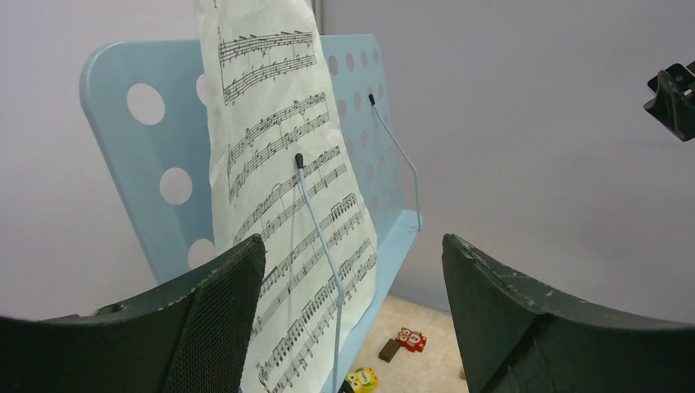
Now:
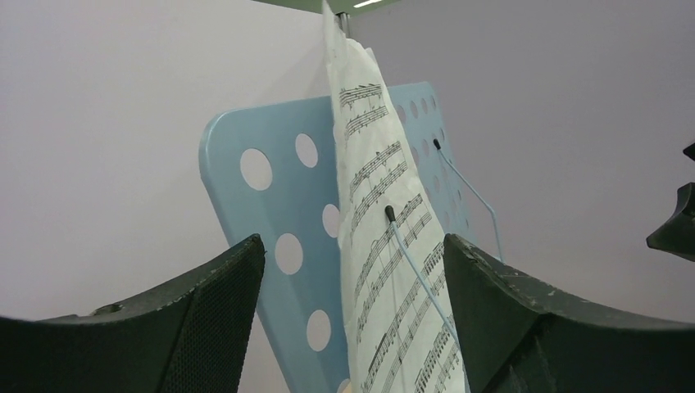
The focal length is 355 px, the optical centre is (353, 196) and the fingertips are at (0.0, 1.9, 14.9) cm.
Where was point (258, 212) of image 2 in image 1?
[144, 145]
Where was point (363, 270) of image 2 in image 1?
[258, 208]
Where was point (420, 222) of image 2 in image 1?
[334, 172]
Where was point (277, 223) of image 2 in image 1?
[165, 158]
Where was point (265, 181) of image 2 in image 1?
[156, 116]
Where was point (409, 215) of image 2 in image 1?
[322, 165]
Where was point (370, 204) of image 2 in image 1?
[277, 149]
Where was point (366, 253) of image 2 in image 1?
[265, 194]
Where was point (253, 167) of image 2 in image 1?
[143, 102]
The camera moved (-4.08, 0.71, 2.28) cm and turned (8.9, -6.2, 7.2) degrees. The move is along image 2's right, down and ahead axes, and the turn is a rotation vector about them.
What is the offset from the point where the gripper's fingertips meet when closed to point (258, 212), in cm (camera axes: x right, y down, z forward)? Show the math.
In image 1: (144, 145)
Lens distortion: small
Corrected for the turn = (144, 145) rotated by (-8.9, 6.2, -7.2) degrees = (193, 224)
Parallax in x = 193 − 258 = -65 px
Pixels from centre = 193 − 353 = -160 px
Depth = (focal length × move right − pixels from centre × move ahead) / parallax = (355 × (-4.08) − (-160) × 2.28) / (-65) = (-1448.4 − (-364.8)) / (-65) = -1083.6 / (-65) = 16.7 cm
Right of the camera = (x − centre x) × depth / focal length = (258 − 353) × 16.7 / 355 = -4.5 cm
Down from the camera = (y − centre y) × depth / focal length = (212 − 196) × 16.7 / 355 = 0.8 cm
From the fingertips = (right, down, depth) − fingertips = (-4.5, 0.8, 16.7) − (0.0, 1.9, 14.9) = (-4.5, -1.1, 1.8) cm
If I closed now, would that point be between the fingertips? no
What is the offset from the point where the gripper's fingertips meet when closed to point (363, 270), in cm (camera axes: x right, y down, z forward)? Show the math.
In image 1: (258, 208)
Lens distortion: small
Corrected for the turn = (258, 208) rotated by (-8.9, 6.2, -7.2) degrees = (302, 272)
Parallax in x = 302 − 363 = -61 px
Pixels from centre = 302 − 353 = -51 px
Depth = (focal length × move right − pixels from centre × move ahead) / parallax = (355 × (-4.08) − (-51) × 2.28) / (-61) = (-1448.4 − (-116.28)) / (-61) = -1332.12 / (-61) = 21.8 cm
Right of the camera = (x − centre x) × depth / focal length = (363 − 353) × 21.8 / 355 = 0.6 cm
Down from the camera = (y − centre y) × depth / focal length = (270 − 196) × 21.8 / 355 = 4.5 cm
From the fingertips = (right, down, depth) − fingertips = (0.6, 4.5, 21.8) − (0.0, 1.9, 14.9) = (0.6, 2.6, 6.9) cm
If I closed now, would that point be between the fingertips? no
